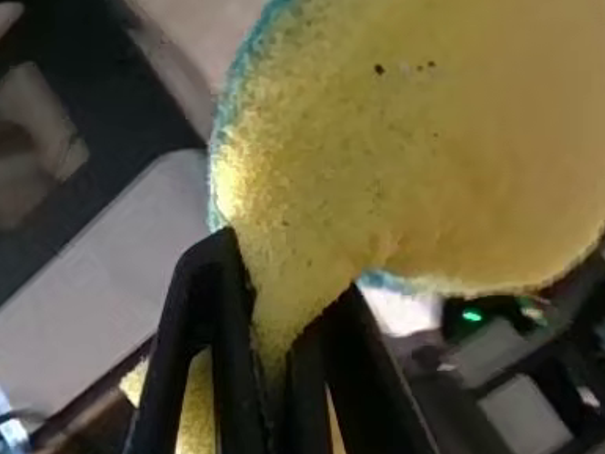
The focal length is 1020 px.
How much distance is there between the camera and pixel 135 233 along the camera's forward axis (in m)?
0.391

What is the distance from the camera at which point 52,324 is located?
408mm

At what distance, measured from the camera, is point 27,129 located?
0.421 meters

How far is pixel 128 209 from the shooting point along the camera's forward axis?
39.2cm

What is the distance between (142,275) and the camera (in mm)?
390

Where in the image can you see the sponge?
(428, 87)

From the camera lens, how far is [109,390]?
1.320 feet

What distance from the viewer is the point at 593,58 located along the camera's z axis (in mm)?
143
